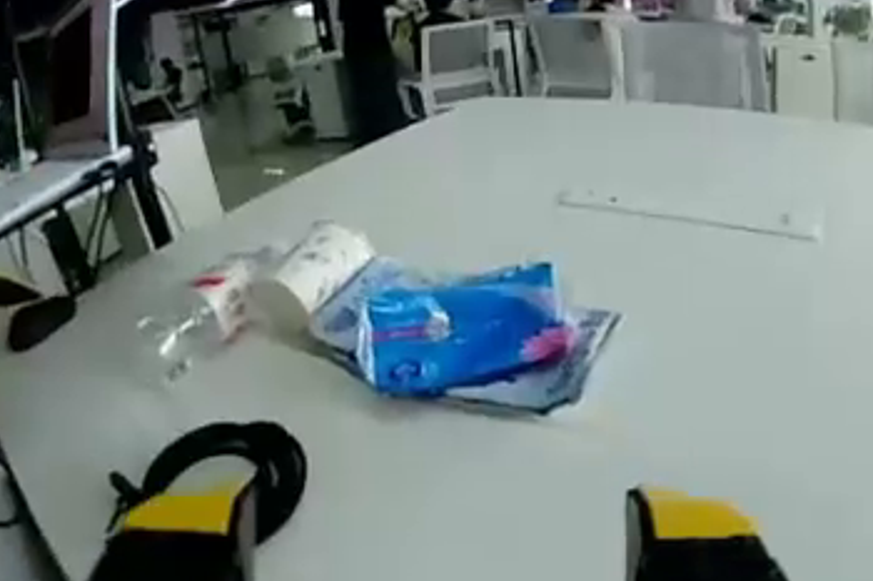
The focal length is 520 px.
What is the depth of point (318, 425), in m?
0.318
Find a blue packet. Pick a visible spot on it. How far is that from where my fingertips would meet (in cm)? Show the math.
Where the fingertips would meet: at (473, 478), depth ≈ 12.8 cm
Blue packet: at (477, 330), depth ≈ 34.3 cm
Ahead = object depth - fingertip depth = 34.3 - 12.8 = 21.5 cm
Right of the fingertips ≈ 2.0 cm
Down from the fingertips ≈ -1.2 cm
Straight-line distance = sqrt(ahead^2 + right^2 + down^2) = sqrt(21.5^2 + 2.0^2 + (-1.2)^2) = 21.6 cm
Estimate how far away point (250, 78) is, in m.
5.085
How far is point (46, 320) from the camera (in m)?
0.480
